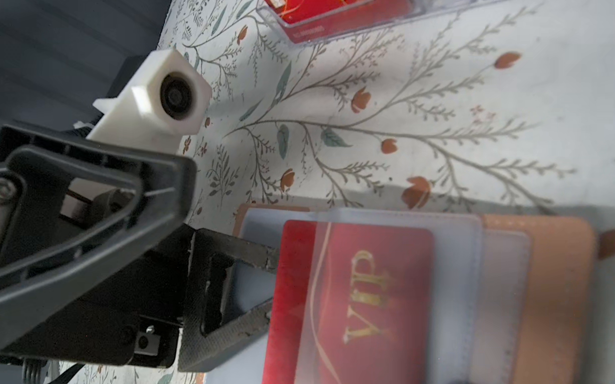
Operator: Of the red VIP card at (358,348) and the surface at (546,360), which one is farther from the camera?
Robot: The red VIP card at (358,348).
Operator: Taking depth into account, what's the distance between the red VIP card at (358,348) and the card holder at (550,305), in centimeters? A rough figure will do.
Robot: 5cm.
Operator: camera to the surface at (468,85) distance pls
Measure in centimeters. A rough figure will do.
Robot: 13cm.
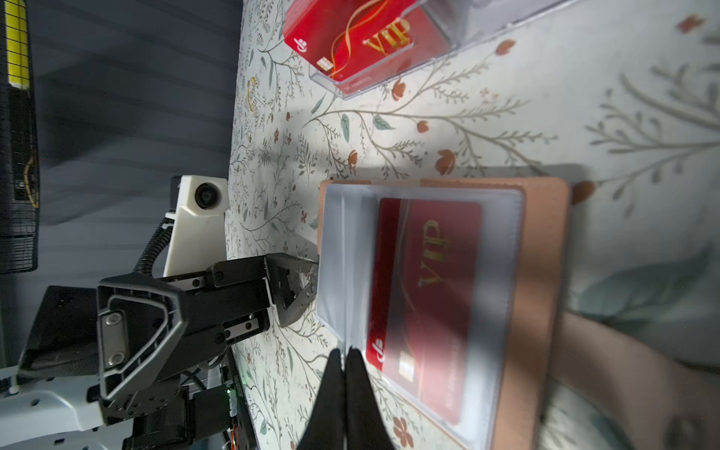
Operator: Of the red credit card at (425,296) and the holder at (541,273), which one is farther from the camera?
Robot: The red credit card.
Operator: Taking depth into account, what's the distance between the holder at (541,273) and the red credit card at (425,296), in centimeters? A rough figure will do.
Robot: 5cm.
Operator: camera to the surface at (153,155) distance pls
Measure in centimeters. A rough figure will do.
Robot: 53cm.
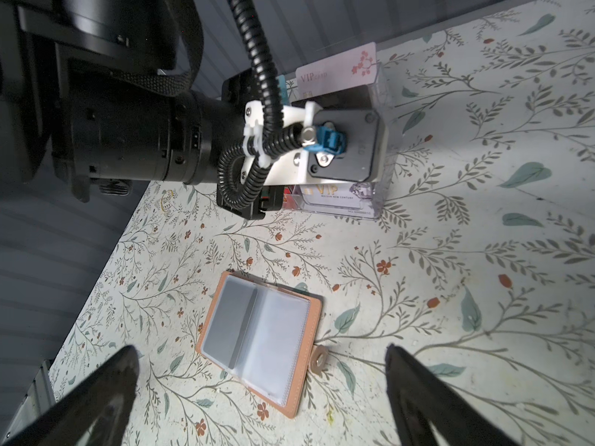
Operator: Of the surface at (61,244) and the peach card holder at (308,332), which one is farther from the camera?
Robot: The surface at (61,244).
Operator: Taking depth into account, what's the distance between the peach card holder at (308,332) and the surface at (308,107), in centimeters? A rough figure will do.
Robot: 20cm.
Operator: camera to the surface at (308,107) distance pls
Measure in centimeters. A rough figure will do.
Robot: 14cm.
